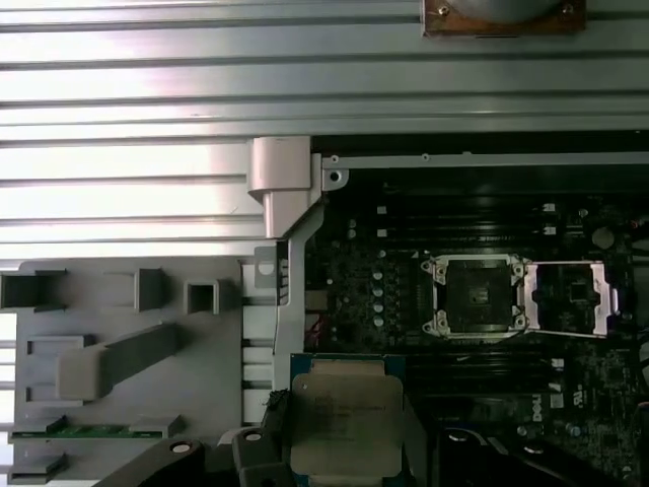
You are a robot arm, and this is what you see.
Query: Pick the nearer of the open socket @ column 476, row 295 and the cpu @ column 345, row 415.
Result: The cpu.
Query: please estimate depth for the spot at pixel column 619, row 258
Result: ~0.365 metres.
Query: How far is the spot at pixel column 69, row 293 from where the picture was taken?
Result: ~0.386 metres.
